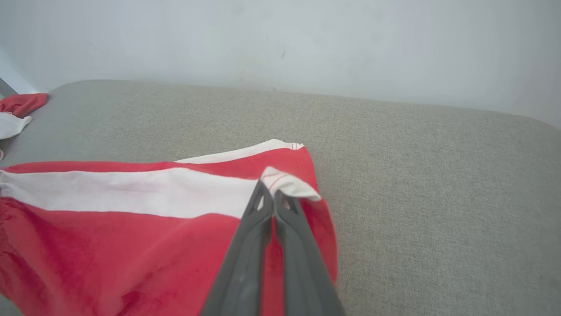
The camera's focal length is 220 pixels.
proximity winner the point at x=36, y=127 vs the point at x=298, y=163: The point at x=298, y=163.
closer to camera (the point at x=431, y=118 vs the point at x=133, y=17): The point at x=431, y=118.
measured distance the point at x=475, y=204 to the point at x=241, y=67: 0.53 m.
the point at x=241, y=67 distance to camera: 0.57 m.
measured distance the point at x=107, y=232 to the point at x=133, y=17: 0.57 m.
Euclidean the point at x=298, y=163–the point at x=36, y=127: 0.49 m.
